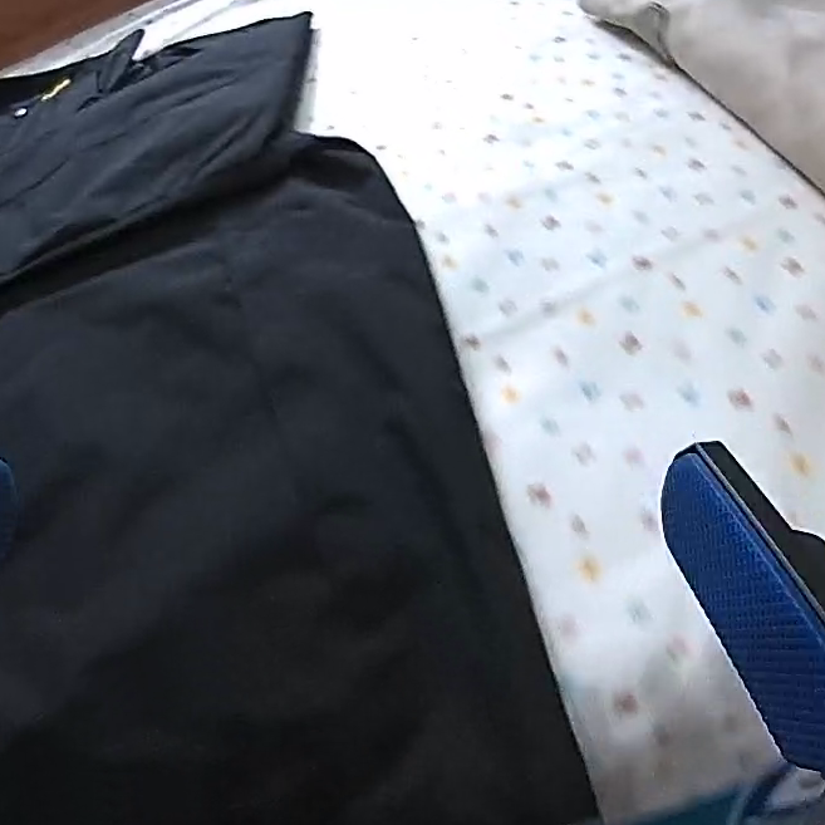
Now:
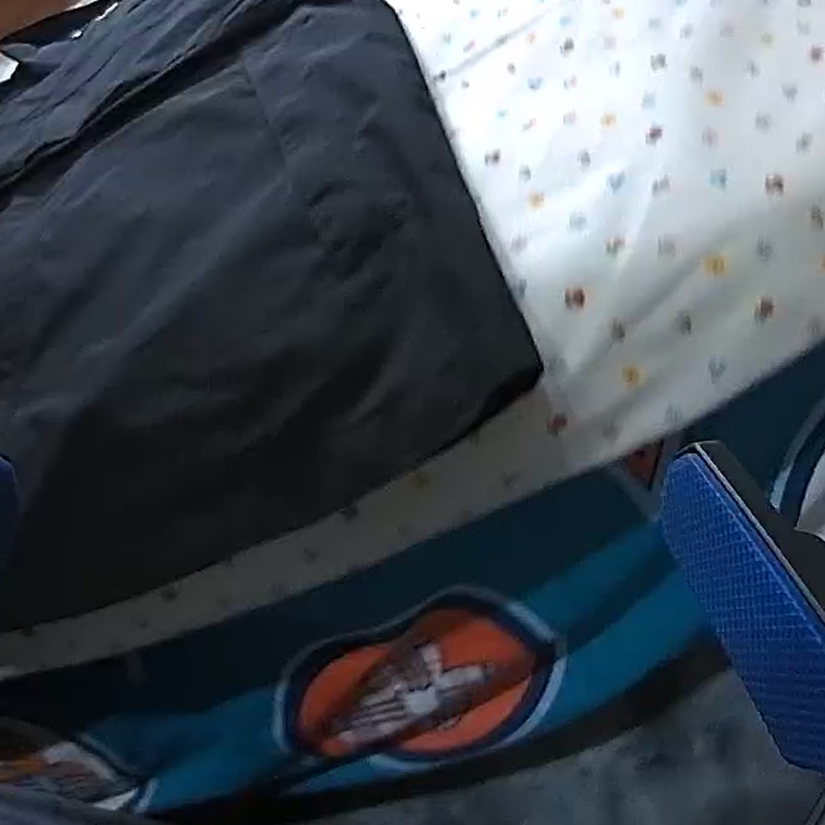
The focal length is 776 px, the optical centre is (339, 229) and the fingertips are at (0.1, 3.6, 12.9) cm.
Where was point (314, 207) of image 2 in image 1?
[321, 523]
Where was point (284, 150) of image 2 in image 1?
[277, 410]
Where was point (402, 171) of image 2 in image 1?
[437, 507]
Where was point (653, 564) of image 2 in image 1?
out of view
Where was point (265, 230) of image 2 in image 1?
[256, 533]
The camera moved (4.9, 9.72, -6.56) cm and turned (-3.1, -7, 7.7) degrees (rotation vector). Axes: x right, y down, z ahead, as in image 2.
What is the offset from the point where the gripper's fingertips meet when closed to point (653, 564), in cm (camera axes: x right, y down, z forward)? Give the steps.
In image 1: out of view, so can't triangulate
Depth by eye ≈ 31.2 cm
Right of the camera ≈ 14.5 cm
Down from the camera ≈ 15.4 cm
From the fingertips = (right, down, depth) - fingertips = (14.5, 15.4, 31.2) - (0.1, 3.6, 12.9) = (14.4, 11.8, 18.3) cm
Would closing now pinch that exact spot? no
